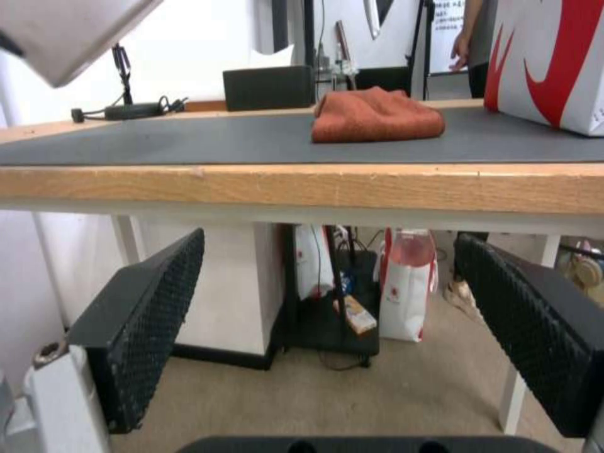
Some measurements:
Q: Compute the depth of the surface at x=562, y=196 in camera coordinates.
A: 21.1cm
B: 43.8cm
C: 10.2cm
D: 90.7cm
A: A
Q: Quick one: depth of the surface at x=307, y=266?
A: 67.9cm
B: 37.9cm
C: 121.6cm
D: 21.2cm
A: C
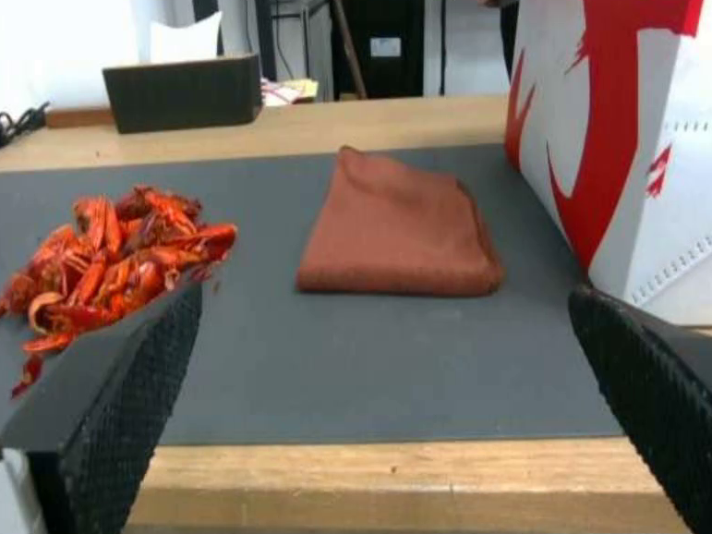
Q: Compute the depth of the surface at x=573, y=375 in camera coordinates.
A: 14.1cm
B: 26.2cm
A: B
Q: Quick one: depth of the surface at x=247, y=483?
A: 2.8cm
B: 21.9cm
C: 5.5cm
D: 11.0cm
A: B
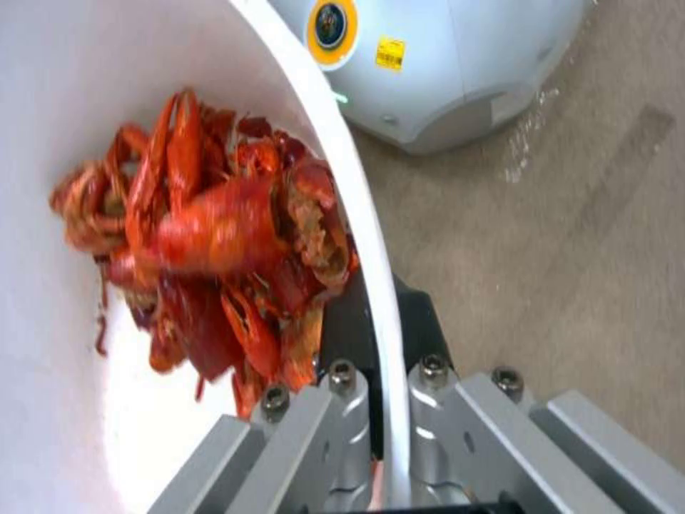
Q: Compute the depth of the surface at x=100, y=86 in camera coordinates.
A: 37.9cm
B: 82.0cm
C: 177.4cm
D: 17.5cm
A: D
Q: Quick one: depth of the surface at x=673, y=206?
A: 59.4cm
B: 27.4cm
C: 40.4cm
A: A
